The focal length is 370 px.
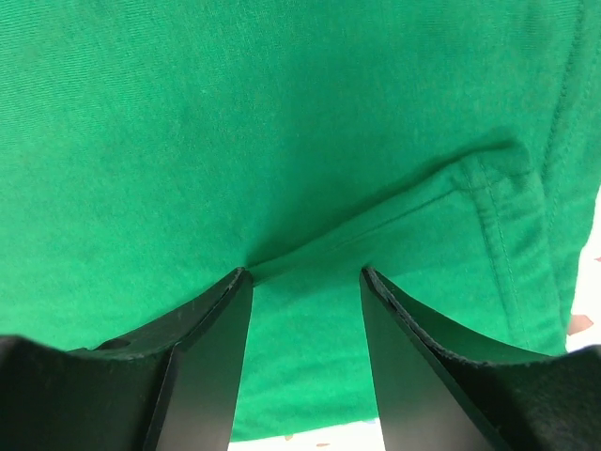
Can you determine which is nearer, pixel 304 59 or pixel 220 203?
pixel 304 59

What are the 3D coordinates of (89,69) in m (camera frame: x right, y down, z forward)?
(-0.066, -0.049, 0.110)

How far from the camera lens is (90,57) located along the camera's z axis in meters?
0.108

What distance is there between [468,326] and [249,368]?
0.111m

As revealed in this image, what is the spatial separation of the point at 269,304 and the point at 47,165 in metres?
0.101

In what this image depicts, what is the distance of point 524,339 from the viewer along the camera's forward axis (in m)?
0.173

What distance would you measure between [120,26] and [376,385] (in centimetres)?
13.2

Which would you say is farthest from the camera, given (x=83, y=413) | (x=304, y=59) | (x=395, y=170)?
(x=395, y=170)

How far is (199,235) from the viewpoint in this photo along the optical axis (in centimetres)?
14.6

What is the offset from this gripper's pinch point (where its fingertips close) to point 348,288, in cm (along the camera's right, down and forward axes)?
(1.9, 0.7, 1.1)

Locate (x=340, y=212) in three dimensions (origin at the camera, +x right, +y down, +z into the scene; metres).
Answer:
(0.012, -0.007, 0.139)

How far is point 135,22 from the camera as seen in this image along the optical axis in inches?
4.03

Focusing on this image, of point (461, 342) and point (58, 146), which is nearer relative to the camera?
point (461, 342)

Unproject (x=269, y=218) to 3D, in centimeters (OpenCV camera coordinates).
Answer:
(-1.4, -0.5, 14.1)

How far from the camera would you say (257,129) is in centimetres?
12.0

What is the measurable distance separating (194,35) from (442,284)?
13.0 cm

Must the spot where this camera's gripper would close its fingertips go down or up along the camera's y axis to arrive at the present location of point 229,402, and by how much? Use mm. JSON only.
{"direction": "down", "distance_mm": 34}

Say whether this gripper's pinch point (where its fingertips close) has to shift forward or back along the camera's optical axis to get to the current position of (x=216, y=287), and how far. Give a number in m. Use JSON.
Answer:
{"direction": "back", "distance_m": 0.030}

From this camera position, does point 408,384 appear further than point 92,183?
No

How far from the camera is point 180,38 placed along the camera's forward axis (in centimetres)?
10.5

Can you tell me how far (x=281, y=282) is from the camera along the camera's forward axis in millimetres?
158

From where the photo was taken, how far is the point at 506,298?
0.521 ft

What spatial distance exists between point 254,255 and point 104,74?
0.081 meters

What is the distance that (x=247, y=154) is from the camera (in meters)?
0.126

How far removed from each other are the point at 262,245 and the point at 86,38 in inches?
3.45

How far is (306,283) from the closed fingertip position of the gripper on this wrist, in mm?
10

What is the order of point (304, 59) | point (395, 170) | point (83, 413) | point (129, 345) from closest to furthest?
1. point (83, 413)
2. point (129, 345)
3. point (304, 59)
4. point (395, 170)
